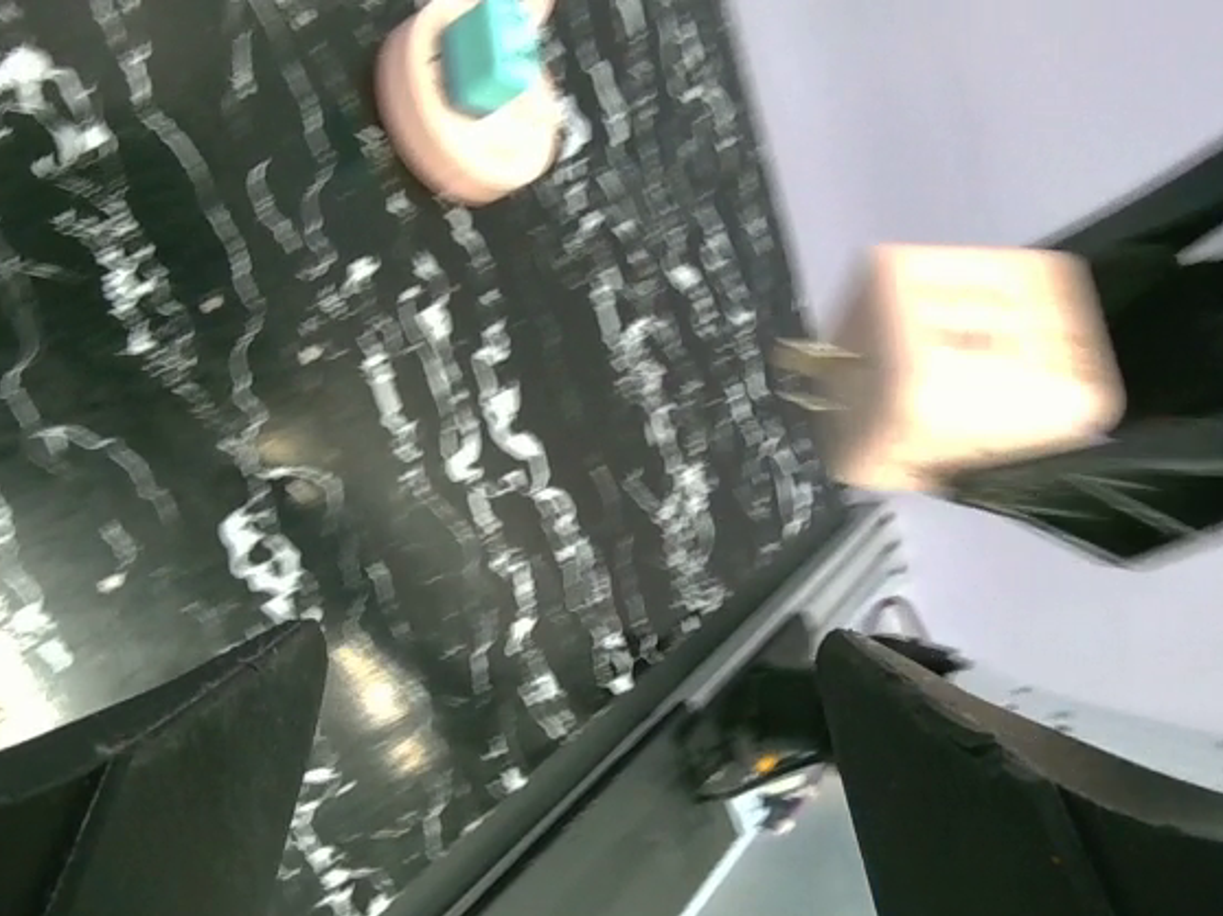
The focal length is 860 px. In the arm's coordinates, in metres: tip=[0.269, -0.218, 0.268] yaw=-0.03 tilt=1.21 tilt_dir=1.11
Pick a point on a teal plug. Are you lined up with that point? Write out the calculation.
Teal plug: pixel (489, 53)
Spot straight below the gripper: (75, 647)
Error right in the image: about 0.131 m
Error up in the image: about 0.285 m
Image right, in the arm's axes = (cos(yaw), sin(yaw)) = (cos(-0.03), sin(-0.03)) = (1.000, -0.030)
Image up, in the arm's axes = (-sin(yaw), cos(yaw)) = (0.030, 1.000)
Move = error right * image right + error up * image up = 0.131 * (1.000, -0.030) + 0.285 * (0.030, 1.000) = (0.140, 0.281) m
Goal = tip + move = (0.269, -0.218) + (0.140, 0.281) = (0.409, 0.063) m
Distance to move = sqrt(0.140^2 + 0.281^2) = 0.314 m
Lined up (within 0.02 m)? 0.314 >= 0.02, so no
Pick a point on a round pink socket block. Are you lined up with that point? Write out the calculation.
Round pink socket block: pixel (472, 158)
Spot straight below the gripper: (75, 647)
Error right in the image: about 0.154 m
Error up in the image: about 0.257 m
Image right, in the arm's axes = (cos(yaw), sin(yaw)) = (cos(-0.03), sin(-0.03)) = (1.000, -0.030)
Image up, in the arm's axes = (-sin(yaw), cos(yaw)) = (0.030, 1.000)
Move = error right * image right + error up * image up = 0.154 * (1.000, -0.030) + 0.257 * (0.030, 1.000) = (0.162, 0.252) m
Goal = tip + move = (0.269, -0.218) + (0.162, 0.252) = (0.431, 0.034) m
Distance to move = sqrt(0.162^2 + 0.252^2) = 0.300 m
Lined up (within 0.02 m)? 0.300 >= 0.02, so no
